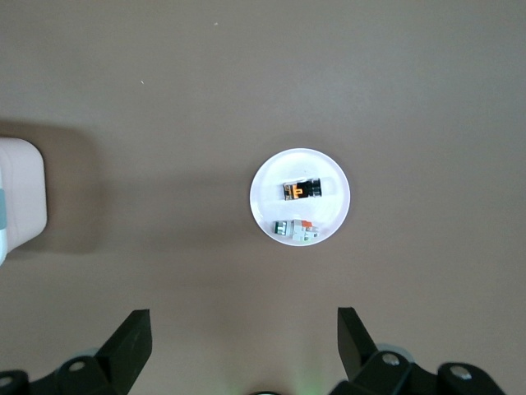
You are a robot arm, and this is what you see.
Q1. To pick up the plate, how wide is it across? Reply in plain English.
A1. My estimate is 18.7 centimeters.

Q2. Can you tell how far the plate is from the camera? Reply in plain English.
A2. It's roughly 59.2 centimeters from the lens.

